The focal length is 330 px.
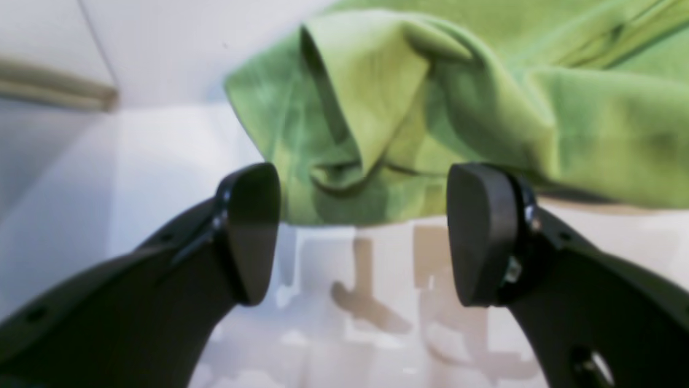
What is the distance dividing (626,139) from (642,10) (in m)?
0.049

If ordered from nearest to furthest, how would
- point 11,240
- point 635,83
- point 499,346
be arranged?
point 635,83, point 499,346, point 11,240

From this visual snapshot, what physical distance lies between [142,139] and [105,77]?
3.4cm

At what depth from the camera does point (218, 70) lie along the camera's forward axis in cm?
17.5

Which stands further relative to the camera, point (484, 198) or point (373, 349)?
point (373, 349)

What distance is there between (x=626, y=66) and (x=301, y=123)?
0.130 m

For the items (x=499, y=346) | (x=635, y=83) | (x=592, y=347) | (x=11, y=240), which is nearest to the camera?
(x=592, y=347)

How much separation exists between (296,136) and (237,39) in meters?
0.071

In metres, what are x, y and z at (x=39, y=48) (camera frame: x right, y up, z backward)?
(-0.130, 0.062, -0.152)

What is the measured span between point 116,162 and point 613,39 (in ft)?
0.790

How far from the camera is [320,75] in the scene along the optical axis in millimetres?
128

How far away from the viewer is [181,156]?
0.603 ft

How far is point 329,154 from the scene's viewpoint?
133 mm

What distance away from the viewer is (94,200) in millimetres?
198

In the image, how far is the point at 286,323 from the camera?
7.03 inches

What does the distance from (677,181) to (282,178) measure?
0.481 feet

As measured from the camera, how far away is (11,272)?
217 millimetres

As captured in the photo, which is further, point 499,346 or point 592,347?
point 499,346

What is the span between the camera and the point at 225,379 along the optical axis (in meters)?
0.185

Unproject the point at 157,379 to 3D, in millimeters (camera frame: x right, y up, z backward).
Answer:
(-38, -38, -69)

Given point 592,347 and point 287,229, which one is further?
point 287,229

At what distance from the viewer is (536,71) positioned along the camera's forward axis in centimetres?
11.9

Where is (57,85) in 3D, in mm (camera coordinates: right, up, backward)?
(-129, 49, -161)
